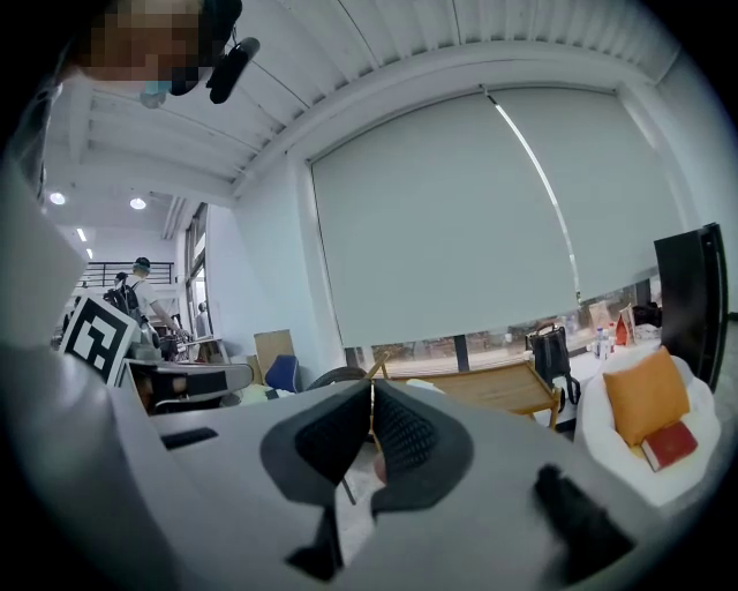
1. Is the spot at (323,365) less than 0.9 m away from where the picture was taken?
no
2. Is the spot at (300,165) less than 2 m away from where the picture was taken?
yes
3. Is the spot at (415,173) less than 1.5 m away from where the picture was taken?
yes
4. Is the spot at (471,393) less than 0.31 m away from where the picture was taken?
no
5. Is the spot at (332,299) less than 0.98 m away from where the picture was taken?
no
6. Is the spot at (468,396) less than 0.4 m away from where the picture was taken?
no
